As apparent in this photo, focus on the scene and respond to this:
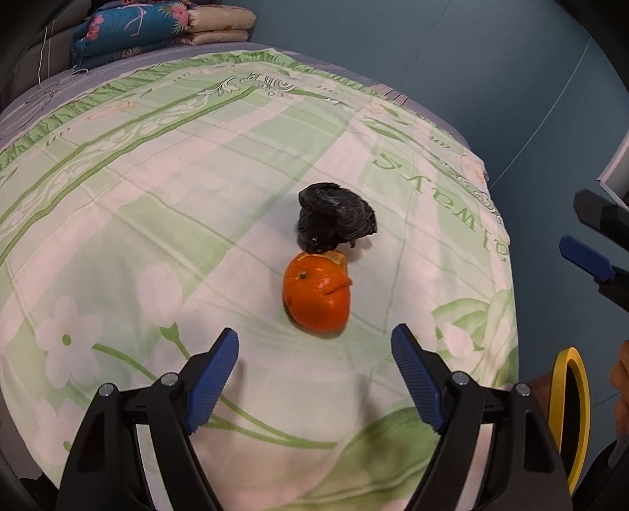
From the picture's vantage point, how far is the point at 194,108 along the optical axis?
0.324 metres

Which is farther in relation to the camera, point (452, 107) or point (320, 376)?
point (452, 107)

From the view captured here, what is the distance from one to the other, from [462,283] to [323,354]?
0.706 ft

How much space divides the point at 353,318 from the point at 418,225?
186 mm

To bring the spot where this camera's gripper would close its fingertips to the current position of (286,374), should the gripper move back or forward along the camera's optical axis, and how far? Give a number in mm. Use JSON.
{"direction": "forward", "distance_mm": 20}

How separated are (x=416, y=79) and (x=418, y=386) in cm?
166.9

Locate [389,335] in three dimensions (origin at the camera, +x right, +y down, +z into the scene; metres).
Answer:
(0.064, 0.058, 0.195)

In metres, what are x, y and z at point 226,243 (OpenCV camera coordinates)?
(-0.074, -0.020, 0.195)

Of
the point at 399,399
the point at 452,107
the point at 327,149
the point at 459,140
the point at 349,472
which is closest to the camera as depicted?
the point at 349,472

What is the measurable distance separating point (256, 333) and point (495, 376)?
0.270 metres

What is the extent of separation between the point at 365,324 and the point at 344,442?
9.7cm

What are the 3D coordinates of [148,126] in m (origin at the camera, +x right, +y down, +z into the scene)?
(-0.261, -0.220, 0.263)

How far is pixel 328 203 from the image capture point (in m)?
0.183

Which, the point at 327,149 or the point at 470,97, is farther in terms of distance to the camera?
the point at 470,97

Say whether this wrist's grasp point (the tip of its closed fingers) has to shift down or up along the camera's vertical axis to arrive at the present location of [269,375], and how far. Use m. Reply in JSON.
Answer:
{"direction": "down", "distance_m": 0.036}

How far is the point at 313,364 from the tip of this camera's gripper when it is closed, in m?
0.045

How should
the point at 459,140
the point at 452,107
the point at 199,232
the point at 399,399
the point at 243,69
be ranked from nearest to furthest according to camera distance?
1. the point at 399,399
2. the point at 199,232
3. the point at 243,69
4. the point at 459,140
5. the point at 452,107

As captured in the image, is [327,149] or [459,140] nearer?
[327,149]

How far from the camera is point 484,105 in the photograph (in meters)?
0.944

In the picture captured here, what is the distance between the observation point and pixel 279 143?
0.316 meters

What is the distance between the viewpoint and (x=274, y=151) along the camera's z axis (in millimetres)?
301

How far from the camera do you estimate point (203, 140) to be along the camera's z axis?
10.87 inches

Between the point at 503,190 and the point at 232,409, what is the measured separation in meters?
1.642

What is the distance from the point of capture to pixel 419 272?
254 millimetres

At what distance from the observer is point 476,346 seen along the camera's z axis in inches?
8.57

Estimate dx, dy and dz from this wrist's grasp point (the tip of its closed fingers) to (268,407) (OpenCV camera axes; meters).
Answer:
(-0.029, 0.054, 0.003)

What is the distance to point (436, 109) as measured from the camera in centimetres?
113.9
